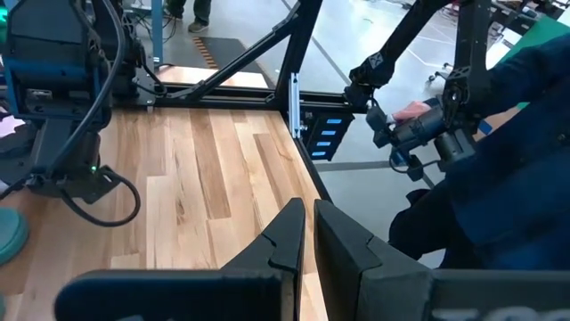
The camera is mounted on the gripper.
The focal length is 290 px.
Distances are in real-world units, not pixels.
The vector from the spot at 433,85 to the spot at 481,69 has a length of 3.30 m.
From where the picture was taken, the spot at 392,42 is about 0.71 m away.
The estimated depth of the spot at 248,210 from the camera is 0.51 m.
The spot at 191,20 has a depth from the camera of 2.99 m.
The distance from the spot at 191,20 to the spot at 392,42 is 2.87 m.
